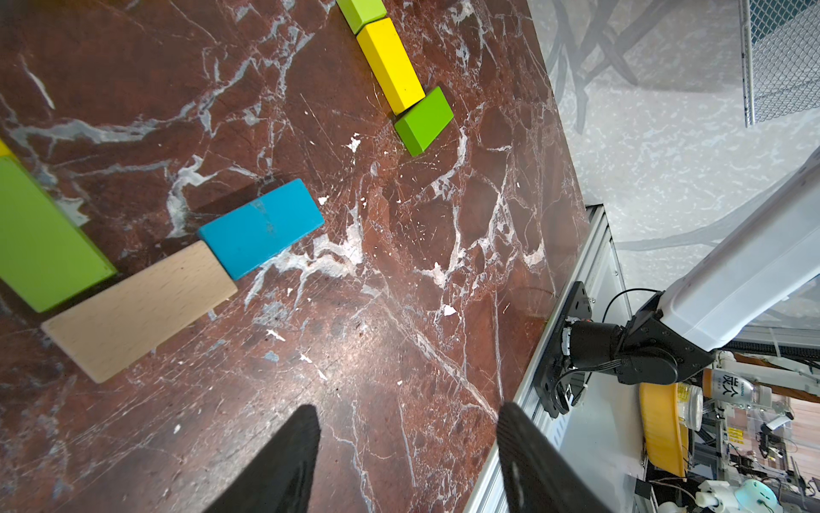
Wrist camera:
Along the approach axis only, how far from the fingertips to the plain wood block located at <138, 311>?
3.7 centimeters
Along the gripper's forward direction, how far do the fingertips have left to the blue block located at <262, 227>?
8.5 centimeters
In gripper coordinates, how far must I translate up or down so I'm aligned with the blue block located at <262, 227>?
up: 3.0 centimeters
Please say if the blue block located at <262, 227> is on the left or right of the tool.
left
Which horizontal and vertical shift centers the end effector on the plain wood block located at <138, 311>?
left: 11.6 centimeters; up: 1.2 centimeters
